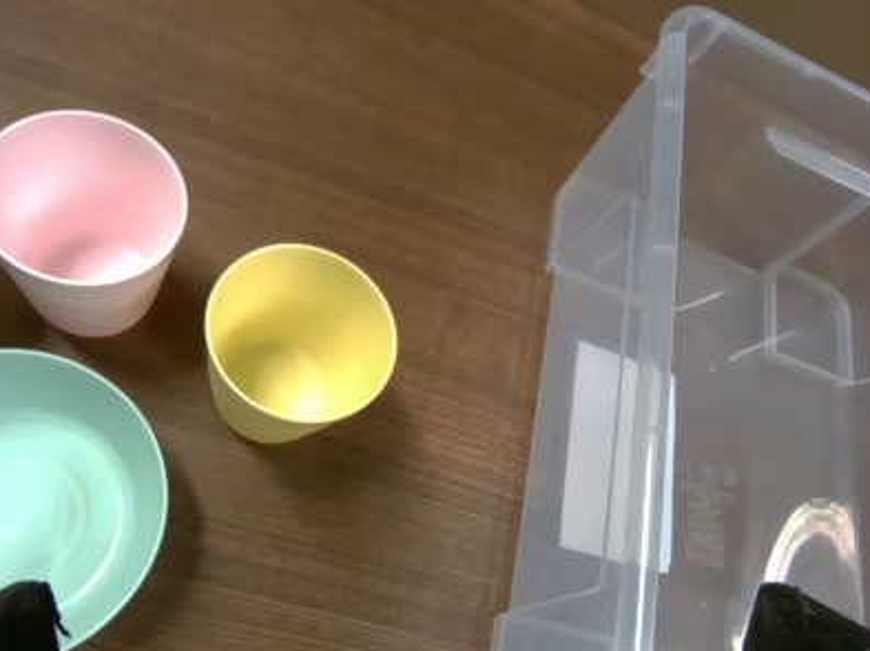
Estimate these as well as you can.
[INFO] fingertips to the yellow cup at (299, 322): 26.1 cm
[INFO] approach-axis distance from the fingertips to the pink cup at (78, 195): 25.1 cm
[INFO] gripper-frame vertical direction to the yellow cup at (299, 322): Down
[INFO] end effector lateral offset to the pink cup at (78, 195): Left by 14.7 cm
